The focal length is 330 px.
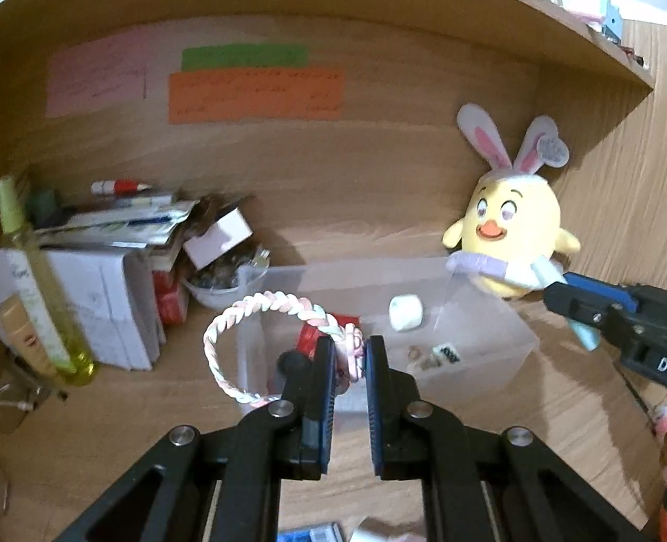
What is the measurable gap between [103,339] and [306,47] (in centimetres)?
38.6

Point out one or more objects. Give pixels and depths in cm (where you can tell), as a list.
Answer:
- tall yellow-green bottle [44,293]
- clear plastic bin [479,346]
- white roll [405,313]: 34.9 cm

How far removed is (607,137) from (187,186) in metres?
0.55

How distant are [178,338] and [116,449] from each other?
0.15m

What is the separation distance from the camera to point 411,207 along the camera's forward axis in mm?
465

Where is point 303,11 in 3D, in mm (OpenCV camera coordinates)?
(-37, -285, 273)

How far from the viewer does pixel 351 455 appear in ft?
0.78

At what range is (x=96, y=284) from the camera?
0.756 ft

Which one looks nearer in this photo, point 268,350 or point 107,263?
point 107,263

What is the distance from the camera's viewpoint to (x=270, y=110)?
0.34 meters

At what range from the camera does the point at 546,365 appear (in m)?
0.32

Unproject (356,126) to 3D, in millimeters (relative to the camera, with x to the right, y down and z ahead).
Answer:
(28, -182, 382)

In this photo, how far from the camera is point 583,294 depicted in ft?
0.47

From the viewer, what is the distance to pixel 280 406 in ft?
0.26

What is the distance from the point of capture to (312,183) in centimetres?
40.8

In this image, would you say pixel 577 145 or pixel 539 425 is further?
pixel 577 145

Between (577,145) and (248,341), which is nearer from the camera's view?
(248,341)

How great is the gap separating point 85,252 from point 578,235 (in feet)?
1.93
